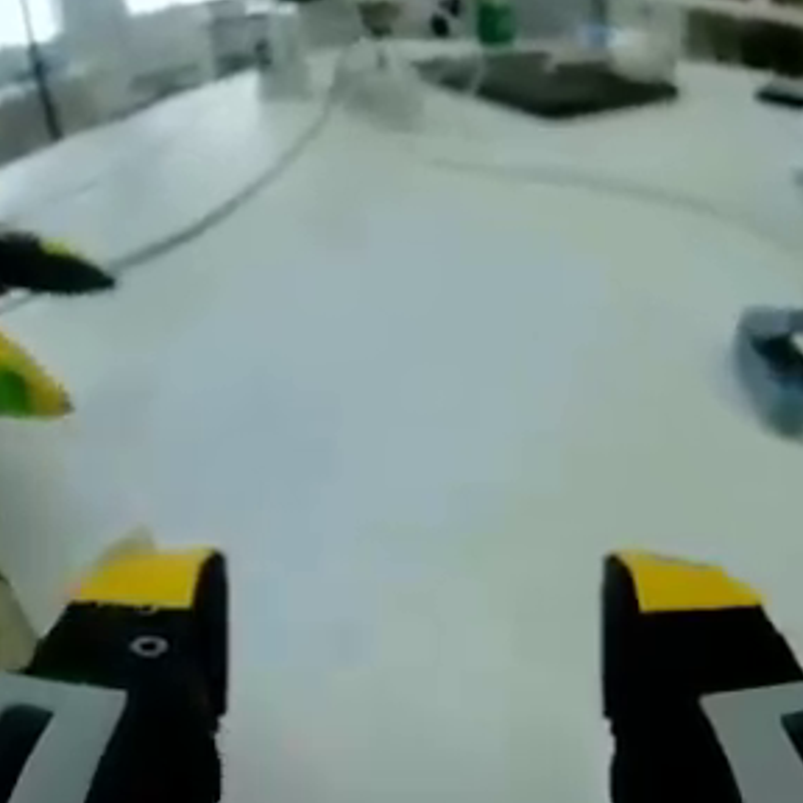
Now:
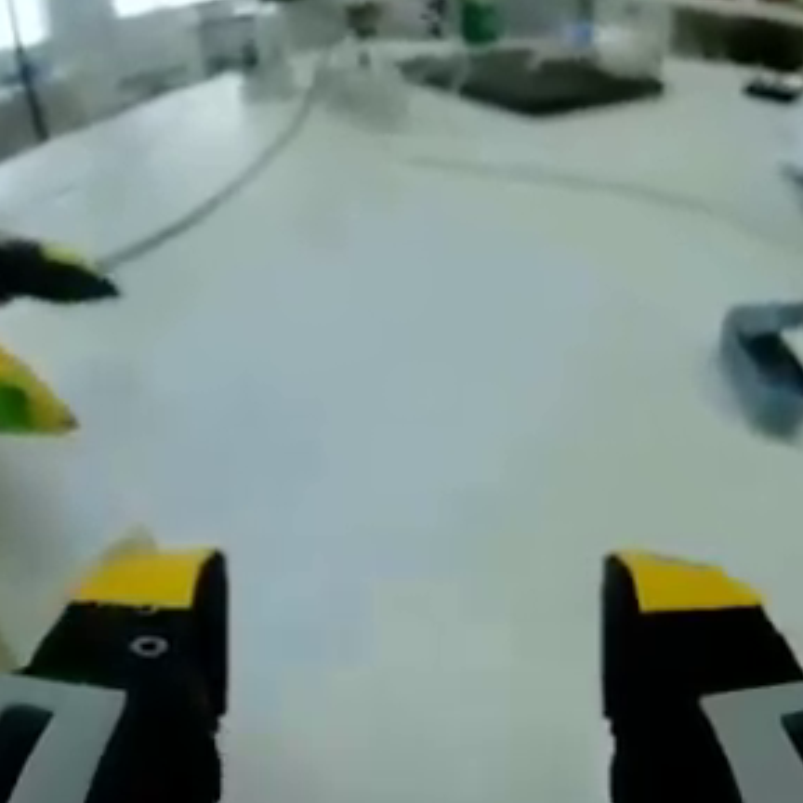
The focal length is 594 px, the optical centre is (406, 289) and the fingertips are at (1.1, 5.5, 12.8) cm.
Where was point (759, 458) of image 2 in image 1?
[770, 458]
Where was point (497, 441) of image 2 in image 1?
[516, 440]
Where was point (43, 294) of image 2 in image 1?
[47, 288]
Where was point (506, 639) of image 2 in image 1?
[508, 640]
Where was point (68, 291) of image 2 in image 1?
[71, 283]
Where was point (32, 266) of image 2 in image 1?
[32, 258]
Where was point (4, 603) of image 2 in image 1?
[25, 594]
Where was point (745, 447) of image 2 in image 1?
[756, 447]
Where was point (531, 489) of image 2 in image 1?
[548, 486]
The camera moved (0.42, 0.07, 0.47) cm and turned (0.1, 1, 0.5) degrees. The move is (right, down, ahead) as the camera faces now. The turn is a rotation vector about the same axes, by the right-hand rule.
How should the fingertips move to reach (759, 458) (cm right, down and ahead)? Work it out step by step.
In image 1: (770, 458)
Lens distortion: too large to triangulate
Depth ≈ 21.1 cm
Right of the camera ≈ 14.9 cm
Down from the camera ≈ 7.1 cm
Offset = (right, down, depth) - fingertips = (14.9, 7.1, 21.1) - (1.1, 5.5, 12.8) = (13.8, 1.6, 8.3) cm
Between the fingers? no
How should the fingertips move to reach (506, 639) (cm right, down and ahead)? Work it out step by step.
In image 1: (508, 640)
Lens distortion: too large to triangulate
Depth ≈ 16.5 cm
Right of the camera ≈ 3.2 cm
Down from the camera ≈ 11.3 cm
Offset = (right, down, depth) - fingertips = (3.2, 11.3, 16.5) - (1.1, 5.5, 12.8) = (2.1, 5.8, 3.7) cm
Between the fingers? no
